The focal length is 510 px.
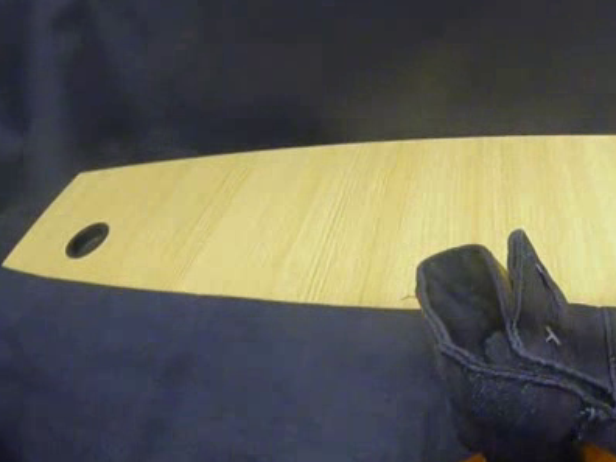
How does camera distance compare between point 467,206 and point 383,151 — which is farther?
point 383,151

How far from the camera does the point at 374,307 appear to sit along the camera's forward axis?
0.986 feet

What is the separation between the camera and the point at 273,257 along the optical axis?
0.374 meters

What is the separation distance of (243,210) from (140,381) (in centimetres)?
19.7

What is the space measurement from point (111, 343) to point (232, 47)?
0.997 feet

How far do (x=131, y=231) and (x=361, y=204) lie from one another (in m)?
0.239

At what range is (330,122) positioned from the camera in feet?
1.544

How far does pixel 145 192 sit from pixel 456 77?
35.0 centimetres

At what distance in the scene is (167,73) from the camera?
1.646 feet

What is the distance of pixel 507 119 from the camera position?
0.399 metres

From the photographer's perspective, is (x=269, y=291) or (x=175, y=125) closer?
(x=269, y=291)

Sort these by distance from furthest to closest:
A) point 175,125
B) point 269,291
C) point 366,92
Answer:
point 175,125 → point 366,92 → point 269,291

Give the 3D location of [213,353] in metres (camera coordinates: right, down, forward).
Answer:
(-0.062, 0.081, 0.296)

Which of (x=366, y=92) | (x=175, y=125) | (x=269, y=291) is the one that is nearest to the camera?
(x=269, y=291)

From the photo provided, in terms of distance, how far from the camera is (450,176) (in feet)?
1.270

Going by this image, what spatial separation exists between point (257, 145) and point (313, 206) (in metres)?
0.152

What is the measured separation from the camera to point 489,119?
0.405 meters

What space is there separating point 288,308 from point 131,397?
123 mm

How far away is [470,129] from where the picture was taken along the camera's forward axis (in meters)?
0.422

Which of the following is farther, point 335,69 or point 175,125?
point 175,125

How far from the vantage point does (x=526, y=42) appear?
341 millimetres

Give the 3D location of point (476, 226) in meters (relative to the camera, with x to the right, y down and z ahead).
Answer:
(0.116, -0.004, 0.329)

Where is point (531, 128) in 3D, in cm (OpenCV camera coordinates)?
(19.0, -10.5, 39.7)
